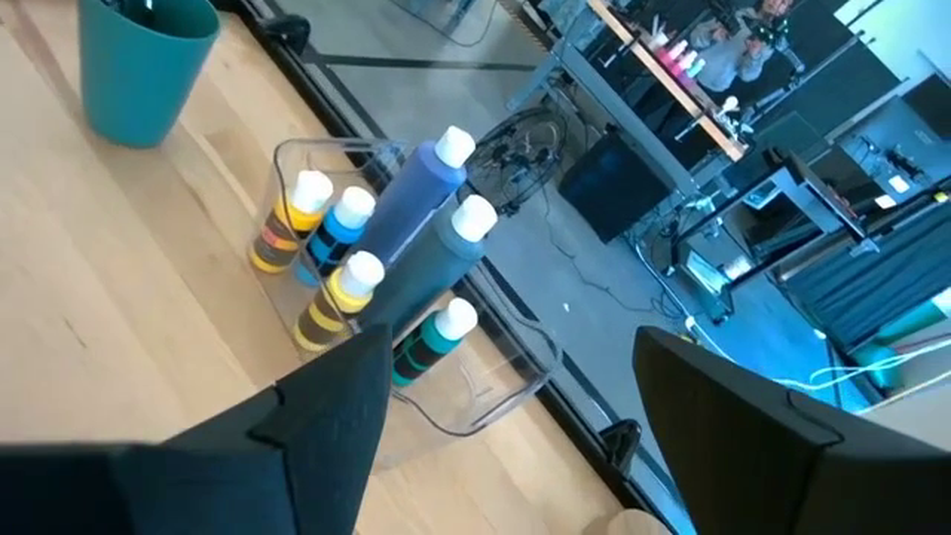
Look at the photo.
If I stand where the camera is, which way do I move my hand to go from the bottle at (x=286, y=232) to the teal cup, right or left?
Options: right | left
left
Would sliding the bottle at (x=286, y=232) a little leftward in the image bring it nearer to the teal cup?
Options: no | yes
yes
